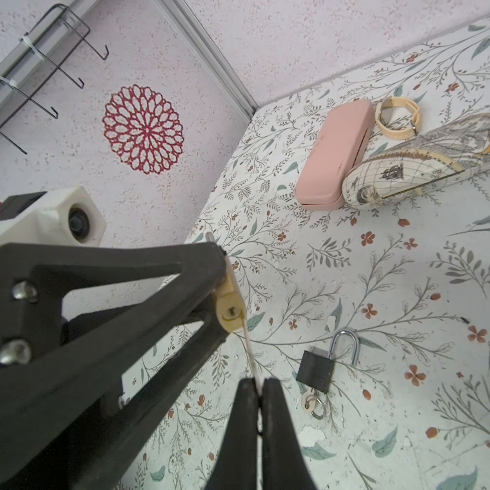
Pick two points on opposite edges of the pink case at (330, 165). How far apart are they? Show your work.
Actual span ≈ 16.6 cm
Edges: (313, 209), (357, 100)
Span in the image = √((357 − 313)² + (209 − 100)²) = 118 px
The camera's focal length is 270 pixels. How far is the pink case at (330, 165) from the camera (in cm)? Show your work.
Distance from the camera = focal length × actual span ÷ span in the image = 270 × 16.6 ÷ 118 = 38.0 cm
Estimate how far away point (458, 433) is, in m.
0.19
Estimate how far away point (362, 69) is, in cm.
48.7
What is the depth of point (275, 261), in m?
0.38
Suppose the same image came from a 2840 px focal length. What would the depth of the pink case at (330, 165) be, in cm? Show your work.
Distance from the camera = focal length × actual span ÷ span in the image = 2840 × 16.6 ÷ 118 = 399.5 cm
